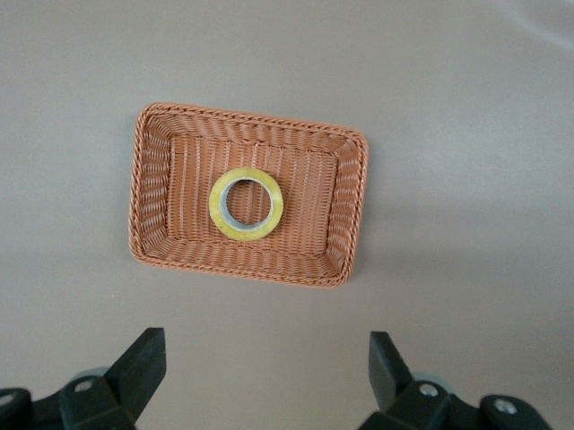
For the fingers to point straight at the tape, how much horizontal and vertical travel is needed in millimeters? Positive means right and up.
(-75, 14)
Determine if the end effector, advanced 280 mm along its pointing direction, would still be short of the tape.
yes
